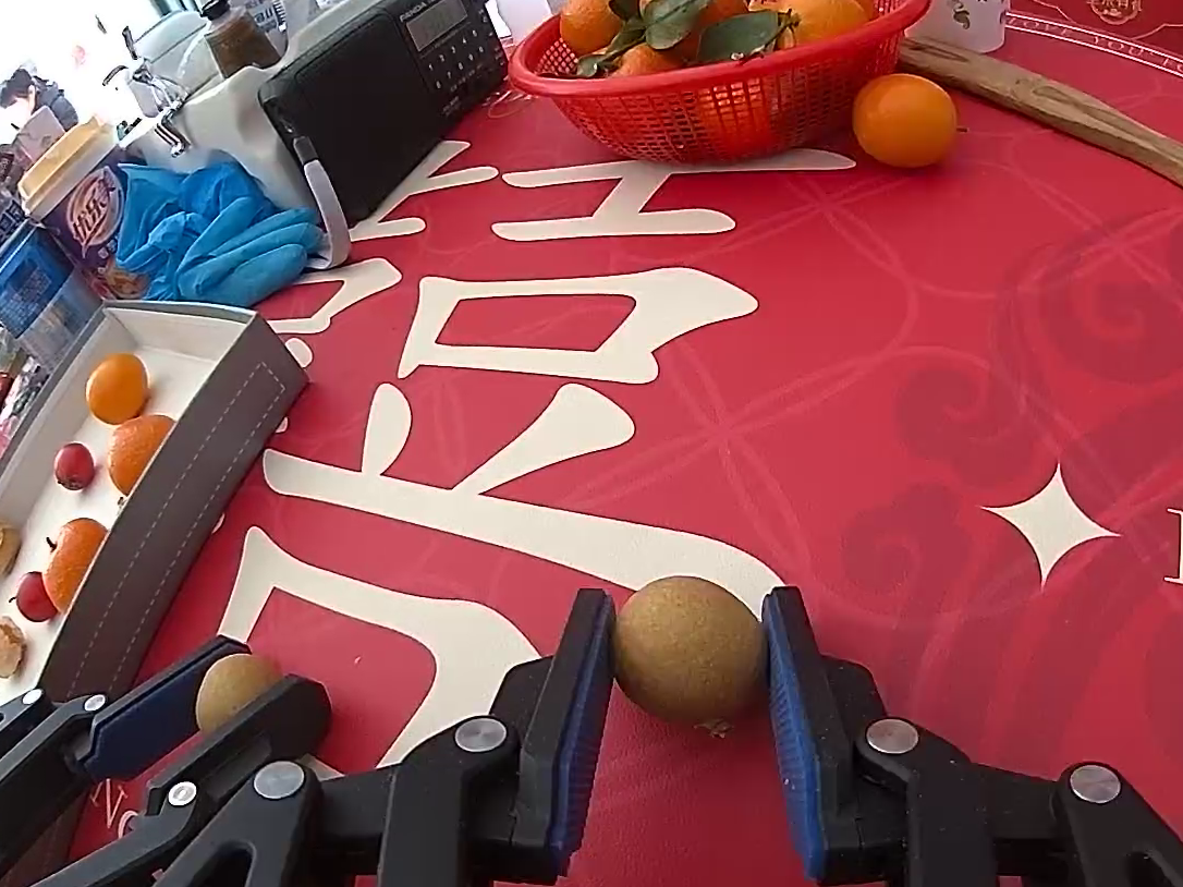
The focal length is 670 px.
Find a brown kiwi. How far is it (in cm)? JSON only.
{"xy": [691, 652], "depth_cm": 10.3}
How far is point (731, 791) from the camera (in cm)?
11.2
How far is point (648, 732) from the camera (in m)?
0.123
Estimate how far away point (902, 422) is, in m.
0.152
